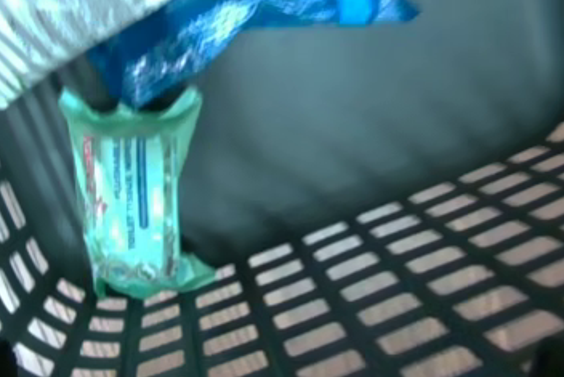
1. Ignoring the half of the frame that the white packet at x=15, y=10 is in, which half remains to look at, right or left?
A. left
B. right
B
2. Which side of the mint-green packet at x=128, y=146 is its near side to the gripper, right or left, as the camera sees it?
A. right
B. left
A
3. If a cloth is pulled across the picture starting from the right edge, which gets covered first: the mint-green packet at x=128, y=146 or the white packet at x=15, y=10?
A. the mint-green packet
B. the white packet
A
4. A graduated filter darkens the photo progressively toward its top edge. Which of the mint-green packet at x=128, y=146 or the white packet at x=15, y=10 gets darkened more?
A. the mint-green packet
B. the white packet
B
